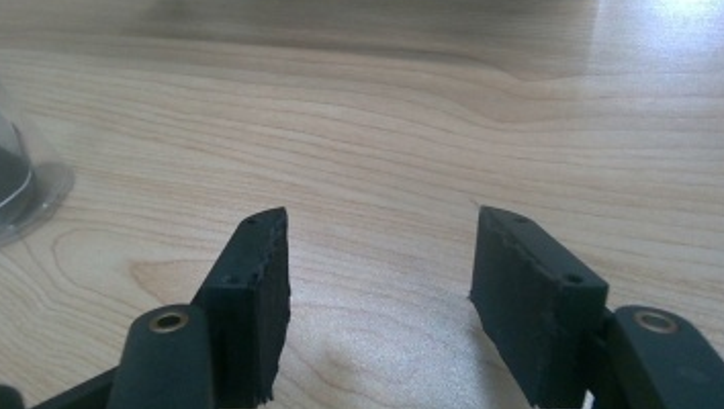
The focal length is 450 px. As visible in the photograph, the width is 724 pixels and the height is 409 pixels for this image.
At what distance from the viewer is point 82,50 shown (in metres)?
0.270

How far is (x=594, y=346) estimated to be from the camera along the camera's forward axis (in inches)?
2.71

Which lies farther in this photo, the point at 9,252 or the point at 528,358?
the point at 9,252

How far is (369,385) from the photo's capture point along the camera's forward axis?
111mm

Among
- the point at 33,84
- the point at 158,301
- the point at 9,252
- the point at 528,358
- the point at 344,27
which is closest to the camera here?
the point at 528,358

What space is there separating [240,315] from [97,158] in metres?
0.167

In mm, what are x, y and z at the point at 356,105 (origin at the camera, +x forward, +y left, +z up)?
(184, 2, 41)

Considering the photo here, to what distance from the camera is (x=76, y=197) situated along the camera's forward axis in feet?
0.592

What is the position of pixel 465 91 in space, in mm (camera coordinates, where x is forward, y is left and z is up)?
(177, -40, 44)

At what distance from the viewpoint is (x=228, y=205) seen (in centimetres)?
16.1

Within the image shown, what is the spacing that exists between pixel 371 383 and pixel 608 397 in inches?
2.35

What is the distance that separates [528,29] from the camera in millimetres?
195

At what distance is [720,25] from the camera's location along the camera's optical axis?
173 millimetres

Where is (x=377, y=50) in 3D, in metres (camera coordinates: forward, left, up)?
(0.207, -0.007, 0.071)

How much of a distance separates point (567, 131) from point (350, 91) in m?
0.087

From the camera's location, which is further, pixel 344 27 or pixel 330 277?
pixel 344 27

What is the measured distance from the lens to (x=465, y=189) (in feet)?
0.479

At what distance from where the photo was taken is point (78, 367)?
129 millimetres

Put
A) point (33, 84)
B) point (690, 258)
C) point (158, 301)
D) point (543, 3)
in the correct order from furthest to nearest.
1. point (33, 84)
2. point (543, 3)
3. point (158, 301)
4. point (690, 258)

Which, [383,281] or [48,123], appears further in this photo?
[48,123]

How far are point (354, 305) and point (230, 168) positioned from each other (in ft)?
0.266

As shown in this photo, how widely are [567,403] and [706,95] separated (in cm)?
13.3

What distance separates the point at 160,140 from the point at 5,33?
232 millimetres
